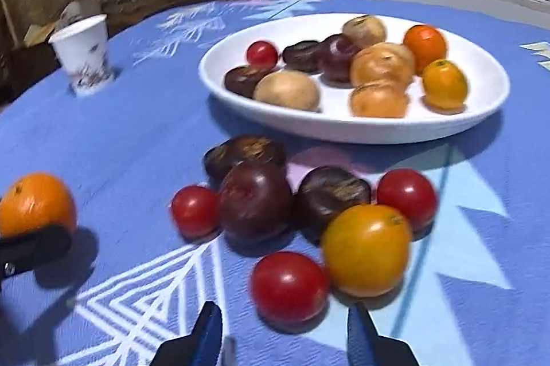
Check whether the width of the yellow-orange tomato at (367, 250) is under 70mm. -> Yes
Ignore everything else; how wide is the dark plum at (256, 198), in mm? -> 34mm wide.
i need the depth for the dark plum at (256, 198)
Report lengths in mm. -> The camera is 154mm from the dark plum at (256, 198).
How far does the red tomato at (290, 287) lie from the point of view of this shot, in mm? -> I'd estimate 129mm.
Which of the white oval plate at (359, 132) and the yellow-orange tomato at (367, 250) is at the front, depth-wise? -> The yellow-orange tomato.
